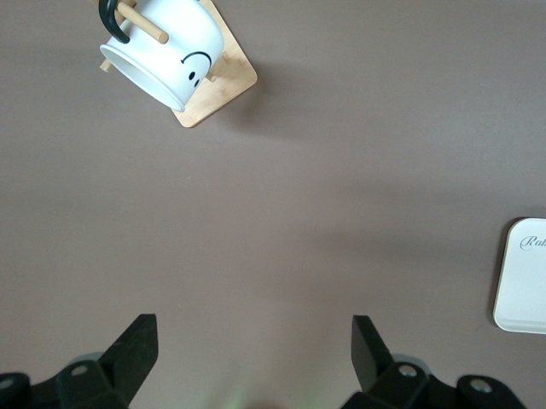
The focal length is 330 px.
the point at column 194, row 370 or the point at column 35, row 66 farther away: The point at column 194, row 370
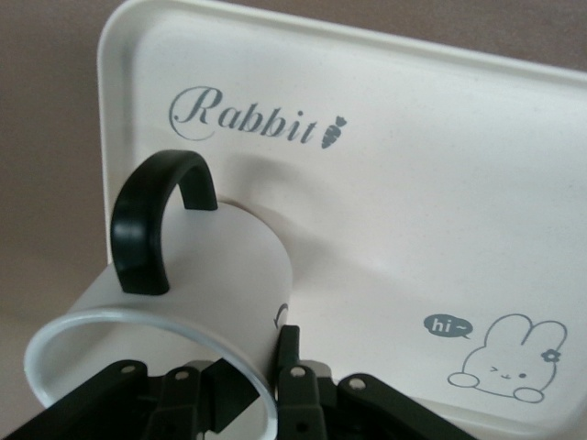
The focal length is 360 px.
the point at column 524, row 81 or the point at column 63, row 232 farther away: The point at column 63, row 232
